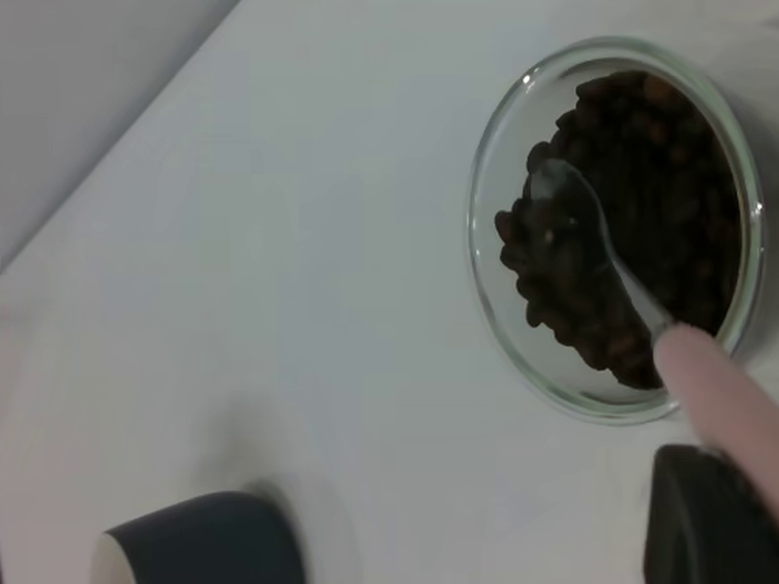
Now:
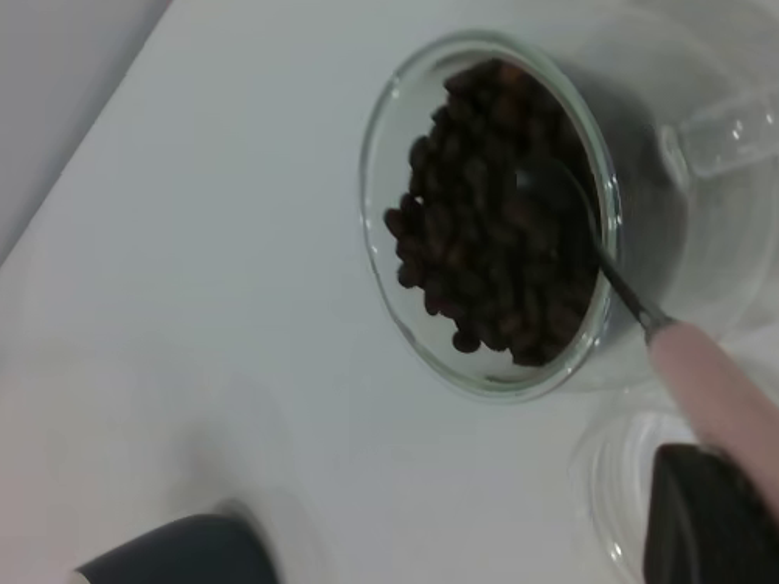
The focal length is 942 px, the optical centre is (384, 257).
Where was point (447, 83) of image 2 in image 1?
[580, 89]
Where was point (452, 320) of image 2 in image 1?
[553, 333]
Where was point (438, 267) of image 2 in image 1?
[546, 277]
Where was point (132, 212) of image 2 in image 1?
[192, 181]
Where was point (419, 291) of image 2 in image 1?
[523, 300]
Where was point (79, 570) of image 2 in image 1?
[110, 533]
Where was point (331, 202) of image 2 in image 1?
[407, 195]
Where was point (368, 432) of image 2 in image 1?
[418, 431]
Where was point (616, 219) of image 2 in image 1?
[760, 249]
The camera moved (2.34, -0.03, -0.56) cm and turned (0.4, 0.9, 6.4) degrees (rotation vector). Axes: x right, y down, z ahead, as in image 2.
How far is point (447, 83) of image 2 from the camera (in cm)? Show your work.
Match in image 1: (580, 89)
Lens distortion: small
Without the rotation = (580, 89) rotated by (-0.4, -0.9, -6.4) degrees = (545, 76)
Parallax in x = 545 - 447 = 98 px
Pixels from centre = 545 - 384 = 161 px
Depth = (focal length × move right - pixels from centre × move ahead) / parallax = (942 × 2.34 - 161 × (-0.56)) / 98 = (2204.28 - (-90.16)) / 98 = 2294.44 / 98 = 23.4 cm
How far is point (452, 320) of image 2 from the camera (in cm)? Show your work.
Match in image 1: (553, 333)
Lens distortion: small
Without the rotation = (553, 333) rotated by (-0.4, -0.9, -6.4) degrees = (546, 321)
Parallax in x = 546 - 452 = 94 px
Pixels from centre = 546 - 384 = 162 px
Depth = (focal length × move right - pixels from centre × move ahead) / parallax = (942 × 2.34 - 162 × (-0.56)) / 94 = (2204.28 - (-90.72)) / 94 = 2295 / 94 = 24.4 cm
